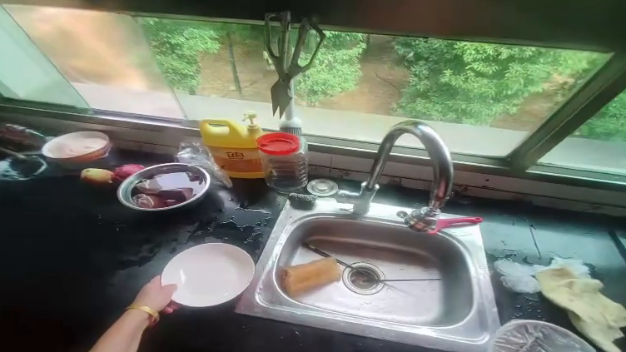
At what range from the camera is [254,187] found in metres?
0.774

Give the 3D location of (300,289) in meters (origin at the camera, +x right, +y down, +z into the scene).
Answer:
(-0.031, 0.359, 0.574)

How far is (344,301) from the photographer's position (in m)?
0.578

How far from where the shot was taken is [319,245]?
0.710m

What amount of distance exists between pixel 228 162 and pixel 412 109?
4.463m

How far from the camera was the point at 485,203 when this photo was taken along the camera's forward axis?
0.715m

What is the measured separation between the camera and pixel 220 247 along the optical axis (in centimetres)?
53.7

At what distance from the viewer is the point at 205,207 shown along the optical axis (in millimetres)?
719

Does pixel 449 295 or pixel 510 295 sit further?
pixel 449 295

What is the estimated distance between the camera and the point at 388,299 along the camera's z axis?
23.17 inches

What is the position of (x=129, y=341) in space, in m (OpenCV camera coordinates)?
(-0.254, 0.299, 0.311)

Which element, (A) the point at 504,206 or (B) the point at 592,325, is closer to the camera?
(B) the point at 592,325

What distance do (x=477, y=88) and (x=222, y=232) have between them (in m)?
4.372

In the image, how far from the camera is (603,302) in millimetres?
464

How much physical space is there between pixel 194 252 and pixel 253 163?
34.0 centimetres

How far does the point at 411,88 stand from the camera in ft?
14.465

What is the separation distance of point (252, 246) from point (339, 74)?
4.618 m

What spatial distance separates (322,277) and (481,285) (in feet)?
1.171

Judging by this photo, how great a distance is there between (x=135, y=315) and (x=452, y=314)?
0.631m

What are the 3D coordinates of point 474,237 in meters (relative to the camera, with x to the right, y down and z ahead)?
(0.390, 0.197, 0.603)
